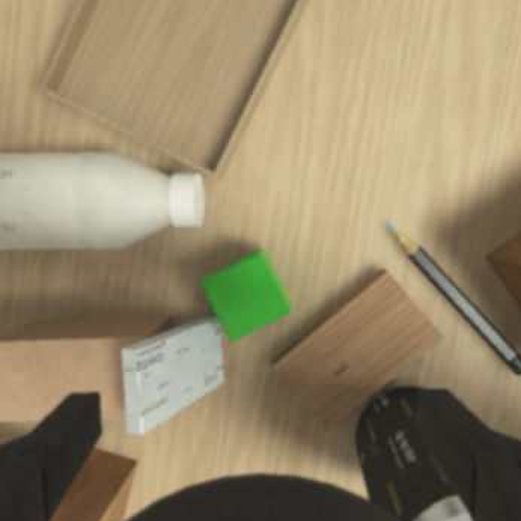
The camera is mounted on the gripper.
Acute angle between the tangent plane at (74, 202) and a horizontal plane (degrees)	3
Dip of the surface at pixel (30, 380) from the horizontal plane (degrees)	0
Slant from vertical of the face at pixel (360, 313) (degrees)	90
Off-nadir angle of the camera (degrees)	7
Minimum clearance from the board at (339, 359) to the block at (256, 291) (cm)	2.0
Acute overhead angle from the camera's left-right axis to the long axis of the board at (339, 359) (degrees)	41
